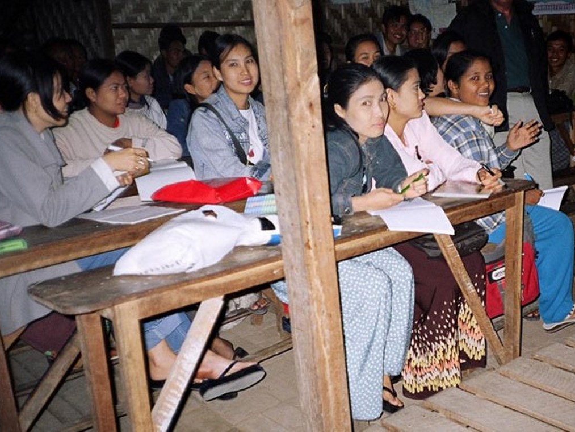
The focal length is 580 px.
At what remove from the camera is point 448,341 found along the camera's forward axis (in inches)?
98.0

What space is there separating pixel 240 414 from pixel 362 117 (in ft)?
4.63

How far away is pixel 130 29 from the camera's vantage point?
6.14 metres

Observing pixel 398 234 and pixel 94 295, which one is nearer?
pixel 94 295

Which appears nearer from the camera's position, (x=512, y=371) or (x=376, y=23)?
(x=512, y=371)

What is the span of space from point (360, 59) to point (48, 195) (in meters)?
2.70

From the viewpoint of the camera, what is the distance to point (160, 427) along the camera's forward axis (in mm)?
1690

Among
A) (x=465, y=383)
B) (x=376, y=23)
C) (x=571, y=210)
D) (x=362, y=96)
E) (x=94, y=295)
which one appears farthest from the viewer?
(x=376, y=23)

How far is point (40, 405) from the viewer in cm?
217

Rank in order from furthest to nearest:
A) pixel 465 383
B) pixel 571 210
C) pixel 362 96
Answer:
pixel 571 210 > pixel 362 96 > pixel 465 383

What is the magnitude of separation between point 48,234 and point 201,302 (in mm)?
757

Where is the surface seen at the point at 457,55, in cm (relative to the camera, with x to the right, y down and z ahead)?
(97, -91, 333)

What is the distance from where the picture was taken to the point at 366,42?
4197 mm

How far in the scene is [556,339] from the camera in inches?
122

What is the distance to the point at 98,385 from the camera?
1.66 meters

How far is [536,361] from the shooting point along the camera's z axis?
2160 millimetres

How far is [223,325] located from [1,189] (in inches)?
60.6

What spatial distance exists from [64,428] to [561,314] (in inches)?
97.8

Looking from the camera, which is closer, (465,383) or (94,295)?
(94,295)

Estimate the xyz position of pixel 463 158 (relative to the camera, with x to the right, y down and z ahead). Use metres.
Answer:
(0.88, -0.29, 2.91)

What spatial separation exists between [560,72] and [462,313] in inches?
215

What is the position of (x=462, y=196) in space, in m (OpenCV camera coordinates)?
(0.72, -0.08, 2.38)

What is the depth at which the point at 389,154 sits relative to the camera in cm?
271
